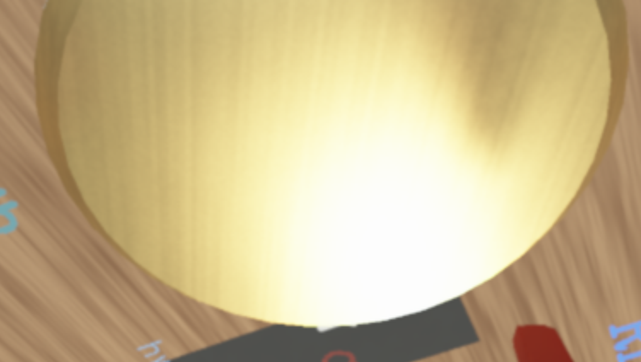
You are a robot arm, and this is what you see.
### Say the depth of the can seen at 329,93.
Options: 9.8 cm | 4.5 cm
9.8 cm

### I'm trying to figure out if the surface at 253,96 or the surface at 96,347 is closer to the camera. Which?
Options: the surface at 253,96 | the surface at 96,347
the surface at 253,96

### In the actual world, the surface at 96,347 is how far from the can seen at 329,93?
Options: 4.4 cm | 2.7 cm | 11.3 cm | 7.0 cm
11.3 cm

### closer to camera: the surface at 173,304 or the surface at 162,52?
Options: the surface at 162,52 | the surface at 173,304
the surface at 162,52

### I need the actual distance from the surface at 253,96 to the surface at 532,231, not the on-screen one.
Options: 5.0 cm | 10.6 cm | 47.1 cm | 22.4 cm
5.0 cm

### What's the z-distance of the surface at 115,195 from the camera?
Options: 1.9 cm | 10.6 cm | 6.0 cm | 3.4 cm
10.6 cm

### is the surface at 532,231 closer than 6 cm to the camera
Options: Yes | No
No

### Report the depth value at the surface at 512,60.
Options: 9.6 cm | 5.6 cm
9.6 cm

